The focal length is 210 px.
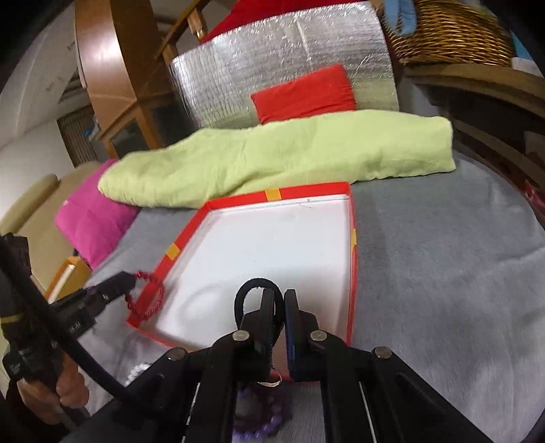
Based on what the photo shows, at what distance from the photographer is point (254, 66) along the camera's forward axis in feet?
2.237

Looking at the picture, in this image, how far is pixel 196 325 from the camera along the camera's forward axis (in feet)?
0.695

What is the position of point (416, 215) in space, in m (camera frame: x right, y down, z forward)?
(0.196, -0.033, 0.244)

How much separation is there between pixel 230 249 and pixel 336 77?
78.4 cm

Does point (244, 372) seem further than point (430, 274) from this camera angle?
No

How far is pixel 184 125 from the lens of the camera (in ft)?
3.026

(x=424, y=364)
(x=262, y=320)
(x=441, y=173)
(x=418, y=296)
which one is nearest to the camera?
(x=262, y=320)

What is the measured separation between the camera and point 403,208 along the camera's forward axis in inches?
10.38

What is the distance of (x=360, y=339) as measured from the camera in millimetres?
155

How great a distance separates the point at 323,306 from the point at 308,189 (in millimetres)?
196

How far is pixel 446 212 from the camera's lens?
0.228m

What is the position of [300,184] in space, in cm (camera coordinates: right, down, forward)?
(4.3, -9.7, 35.7)

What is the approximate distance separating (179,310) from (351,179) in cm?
33.6

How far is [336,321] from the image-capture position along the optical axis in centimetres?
17.0

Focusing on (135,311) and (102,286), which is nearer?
(102,286)

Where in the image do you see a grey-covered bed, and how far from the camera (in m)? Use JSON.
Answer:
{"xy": [443, 273], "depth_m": 0.169}

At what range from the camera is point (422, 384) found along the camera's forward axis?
4.3cm

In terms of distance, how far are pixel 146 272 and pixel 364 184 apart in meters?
0.420
